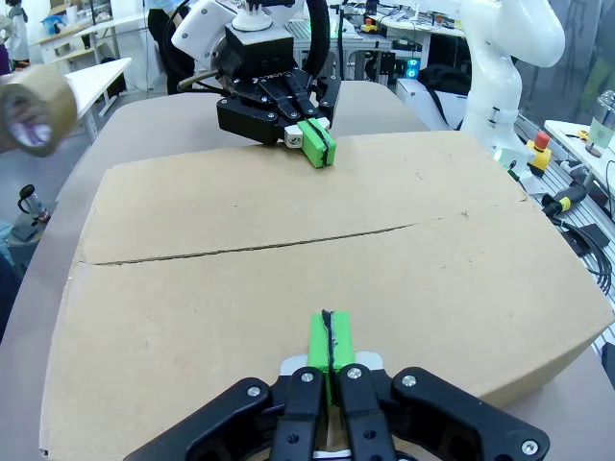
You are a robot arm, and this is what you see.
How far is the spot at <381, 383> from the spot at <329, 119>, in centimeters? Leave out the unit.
24.2
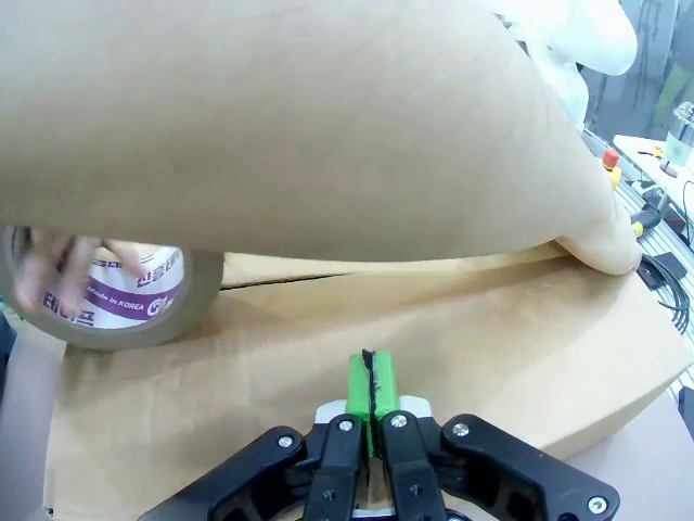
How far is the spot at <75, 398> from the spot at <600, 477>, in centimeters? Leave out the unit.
33.0
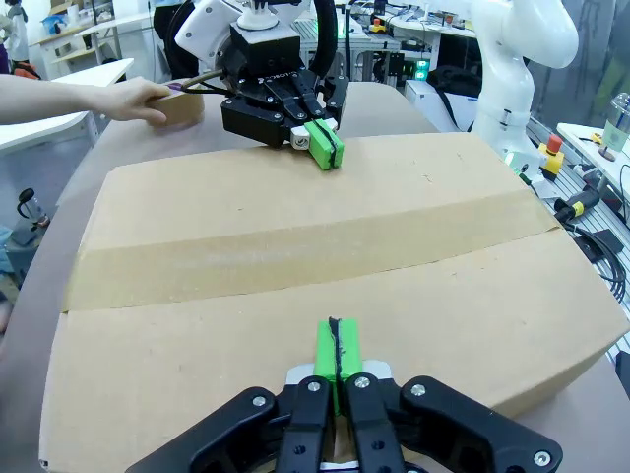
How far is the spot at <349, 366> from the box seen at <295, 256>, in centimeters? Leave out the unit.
9.2
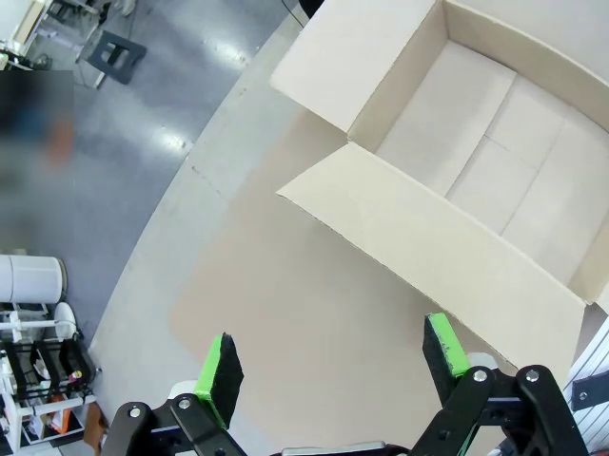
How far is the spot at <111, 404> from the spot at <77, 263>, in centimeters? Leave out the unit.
108.2
